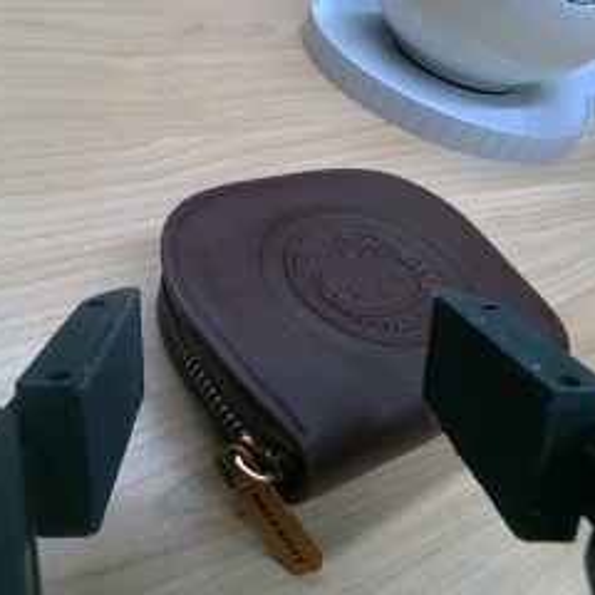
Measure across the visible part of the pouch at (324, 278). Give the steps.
Actual size ≈ 8.5 cm
Edge pixels: (260, 178), (428, 438)
Size in the image = √((428 - 260)² + (438 - 178)²) = 310 px
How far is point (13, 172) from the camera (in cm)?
18.0
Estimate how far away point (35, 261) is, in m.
0.16
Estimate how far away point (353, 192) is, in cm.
16.9
